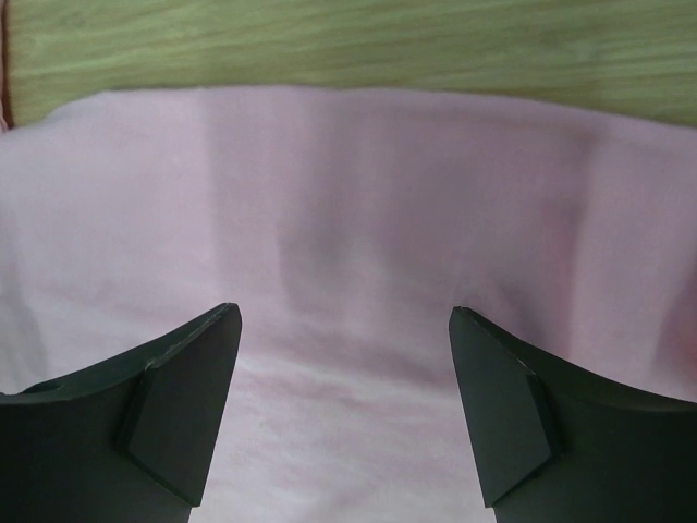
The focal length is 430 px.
What's the camera's distance to pixel column 2, row 375? 29.9 cm.
What distance separates pixel column 454, row 85 from the camera? 13.6 cm.
Distance of the pink hem at column 349, row 219 from the lens? 16.2 cm.
I'd like the distance from the camera to pixel column 187, row 398. 10.0 cm.
Nearer to camera: pixel column 113, row 487, or pixel column 129, row 140? Pixel column 113, row 487.
